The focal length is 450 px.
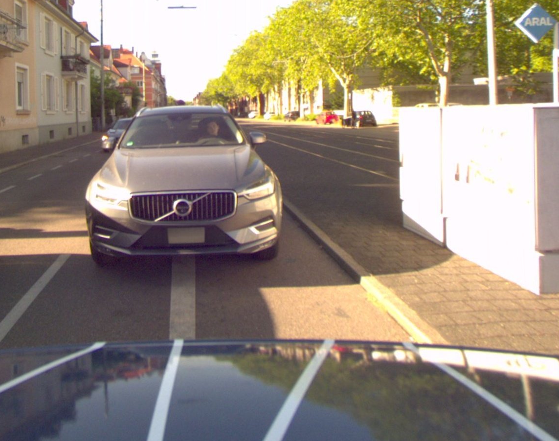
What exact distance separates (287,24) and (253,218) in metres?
48.5

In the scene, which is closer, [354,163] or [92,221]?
[92,221]

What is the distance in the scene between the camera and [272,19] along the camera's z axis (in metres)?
57.5

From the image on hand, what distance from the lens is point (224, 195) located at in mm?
3925

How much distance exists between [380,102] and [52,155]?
38.8 metres

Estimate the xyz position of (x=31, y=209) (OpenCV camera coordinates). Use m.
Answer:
(-4.55, -0.10, 7.59)

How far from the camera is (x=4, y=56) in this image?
1402 cm

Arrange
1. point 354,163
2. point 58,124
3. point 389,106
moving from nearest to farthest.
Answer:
point 354,163, point 58,124, point 389,106

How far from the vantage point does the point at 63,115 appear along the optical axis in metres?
23.9

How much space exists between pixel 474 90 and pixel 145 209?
49.3m

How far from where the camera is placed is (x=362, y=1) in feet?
90.1

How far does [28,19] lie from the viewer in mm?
17425

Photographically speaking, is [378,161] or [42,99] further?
[42,99]

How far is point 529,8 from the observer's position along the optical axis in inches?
1102

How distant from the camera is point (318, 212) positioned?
7204 mm

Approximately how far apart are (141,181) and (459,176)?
2.92 metres

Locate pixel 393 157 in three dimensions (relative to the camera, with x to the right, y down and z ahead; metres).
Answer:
(3.26, -1.96, 14.37)

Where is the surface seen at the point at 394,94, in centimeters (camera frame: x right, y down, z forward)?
(1056, -1199, 4405)

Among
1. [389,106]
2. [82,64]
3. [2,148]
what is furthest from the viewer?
[389,106]

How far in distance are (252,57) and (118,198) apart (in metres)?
73.8

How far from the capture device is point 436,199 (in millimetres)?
4978

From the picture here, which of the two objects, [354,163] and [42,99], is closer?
[354,163]

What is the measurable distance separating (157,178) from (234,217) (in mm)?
881
